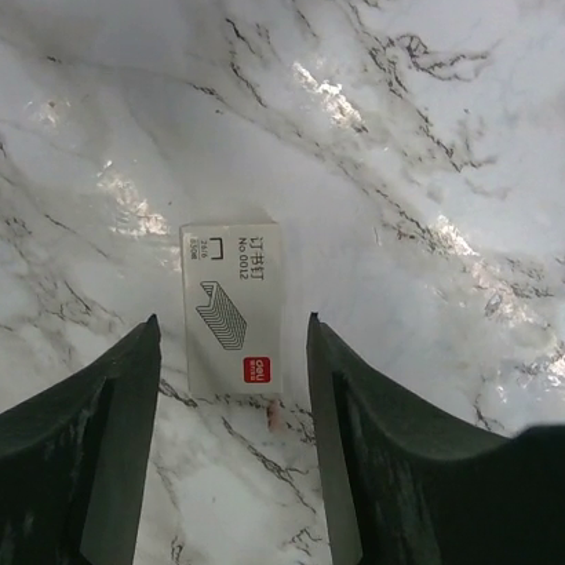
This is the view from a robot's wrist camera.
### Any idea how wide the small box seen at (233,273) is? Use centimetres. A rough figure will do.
Best guess: 3 centimetres.

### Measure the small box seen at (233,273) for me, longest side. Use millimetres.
It's 54 millimetres long.

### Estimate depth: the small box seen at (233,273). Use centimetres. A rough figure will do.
Approximately 17 centimetres.

